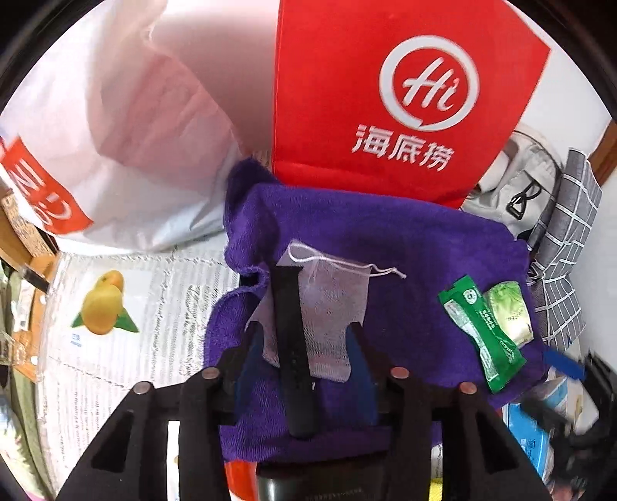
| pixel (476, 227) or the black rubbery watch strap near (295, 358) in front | the black rubbery watch strap near (295, 358) |
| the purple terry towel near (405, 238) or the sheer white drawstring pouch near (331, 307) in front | the sheer white drawstring pouch |
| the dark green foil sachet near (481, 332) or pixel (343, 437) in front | pixel (343, 437) |
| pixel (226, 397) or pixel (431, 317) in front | pixel (226, 397) |
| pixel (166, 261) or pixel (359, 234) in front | pixel (166, 261) |
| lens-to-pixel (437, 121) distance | 14.4 centimeters |
